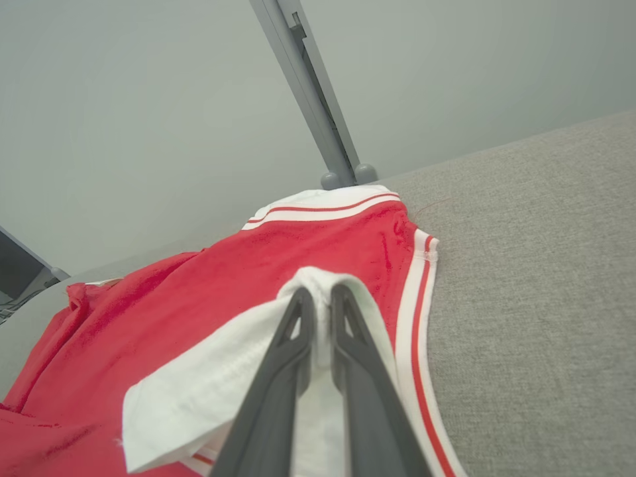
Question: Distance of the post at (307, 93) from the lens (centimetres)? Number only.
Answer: 59.5

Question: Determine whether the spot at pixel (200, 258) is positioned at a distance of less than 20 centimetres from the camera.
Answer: nope

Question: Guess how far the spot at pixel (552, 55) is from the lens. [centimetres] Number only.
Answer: 48.0

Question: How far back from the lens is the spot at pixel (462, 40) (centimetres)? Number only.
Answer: 49.3

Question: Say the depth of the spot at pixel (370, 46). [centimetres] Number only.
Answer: 52.2

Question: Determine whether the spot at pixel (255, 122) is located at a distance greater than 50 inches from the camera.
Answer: nope

